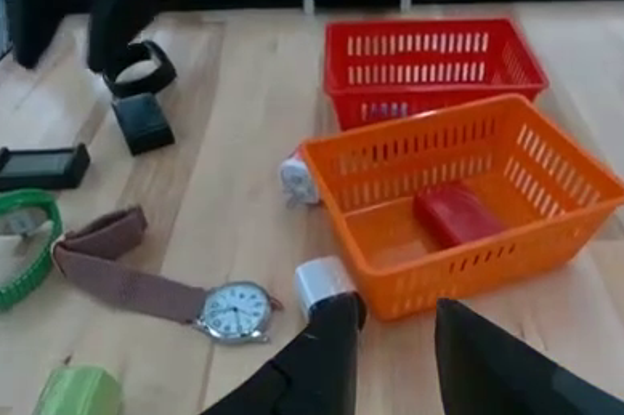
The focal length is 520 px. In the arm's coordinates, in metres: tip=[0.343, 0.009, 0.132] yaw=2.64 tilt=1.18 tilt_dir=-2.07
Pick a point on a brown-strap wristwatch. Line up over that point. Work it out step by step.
Brown-strap wristwatch: at (178, 297)
Where the gripper would land: below the image
Offset right in the image ≈ -0.110 m
Offset up in the image ≈ 0.126 m
Image right, in the arm's axes = (cos(yaw), sin(yaw)) = (cos(2.64), sin(2.64)) = (-0.877, 0.481)
Image up, in the arm's axes = (-sin(yaw), cos(yaw)) = (-0.481, -0.877)
Move = offset right · image right + offset up · image up = -0.110 · (-0.877, 0.481) + 0.126 · (-0.481, -0.877) = (0.036, -0.163) m
New position = tip + move = (0.343, 0.009) + (0.036, -0.163) = (0.379, -0.154) m
Distance to move = √(0.036² + (-0.163)²) = 0.167 m
Lined up already (within 0.02 m)? 0.167 ≥ 0.02, so no
